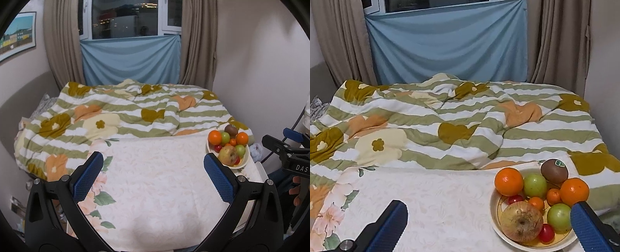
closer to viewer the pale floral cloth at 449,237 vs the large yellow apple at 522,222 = the large yellow apple
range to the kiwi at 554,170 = 0.349m
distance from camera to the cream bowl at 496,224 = 0.314m
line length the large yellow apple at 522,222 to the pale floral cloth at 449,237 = 0.146m
